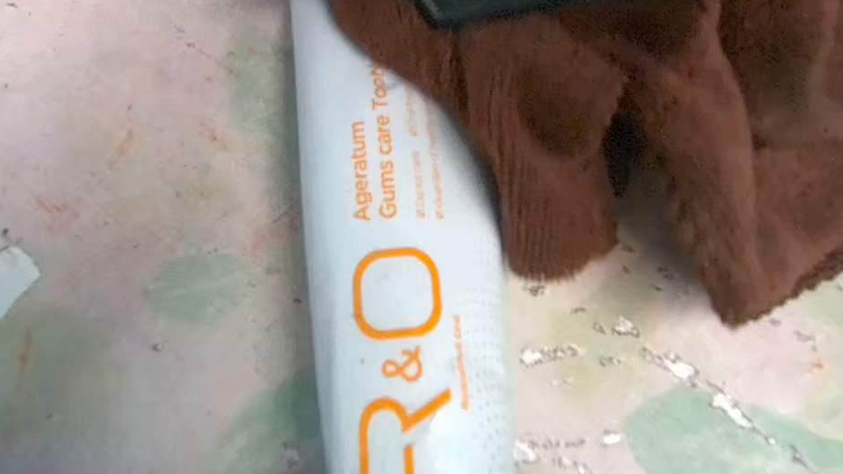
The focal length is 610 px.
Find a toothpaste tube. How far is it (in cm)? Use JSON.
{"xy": [405, 269], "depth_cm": 10.1}
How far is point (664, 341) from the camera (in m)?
0.12
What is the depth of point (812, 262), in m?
0.11
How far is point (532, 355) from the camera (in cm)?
11.8
